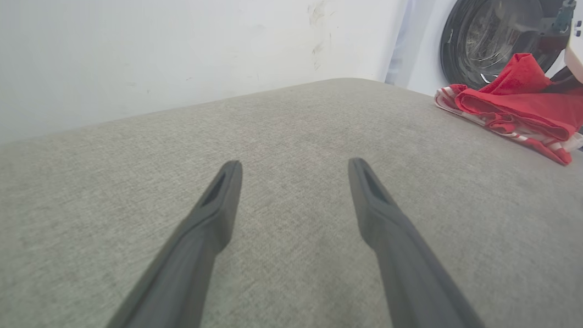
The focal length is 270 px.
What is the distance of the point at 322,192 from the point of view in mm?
189

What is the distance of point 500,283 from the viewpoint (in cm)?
14.0

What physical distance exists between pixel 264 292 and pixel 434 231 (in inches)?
4.39

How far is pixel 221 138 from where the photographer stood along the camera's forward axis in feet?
0.813

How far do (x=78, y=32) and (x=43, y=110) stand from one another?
0.112m

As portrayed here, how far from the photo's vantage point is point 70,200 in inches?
6.52

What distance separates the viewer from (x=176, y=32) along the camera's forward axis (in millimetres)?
433

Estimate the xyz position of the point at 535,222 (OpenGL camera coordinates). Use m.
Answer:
(0.181, -0.044, -0.186)

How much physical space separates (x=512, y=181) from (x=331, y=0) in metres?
0.614

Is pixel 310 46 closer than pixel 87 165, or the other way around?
pixel 87 165

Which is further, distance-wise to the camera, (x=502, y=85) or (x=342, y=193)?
(x=502, y=85)

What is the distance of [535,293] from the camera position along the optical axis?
13.7 centimetres

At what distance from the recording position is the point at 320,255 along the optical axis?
144 mm

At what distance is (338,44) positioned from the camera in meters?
0.760

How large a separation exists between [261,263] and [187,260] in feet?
0.236

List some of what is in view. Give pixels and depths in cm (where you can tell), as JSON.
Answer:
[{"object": "washing machine door", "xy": [499, 22]}, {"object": "garment", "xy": [517, 106], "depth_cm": 28.7}, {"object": "white wall", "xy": [149, 29], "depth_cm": 40.4}]

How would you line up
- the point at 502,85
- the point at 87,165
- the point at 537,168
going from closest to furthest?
the point at 87,165 → the point at 537,168 → the point at 502,85

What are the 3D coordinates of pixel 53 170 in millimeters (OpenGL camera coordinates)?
(-164, -5, -191)
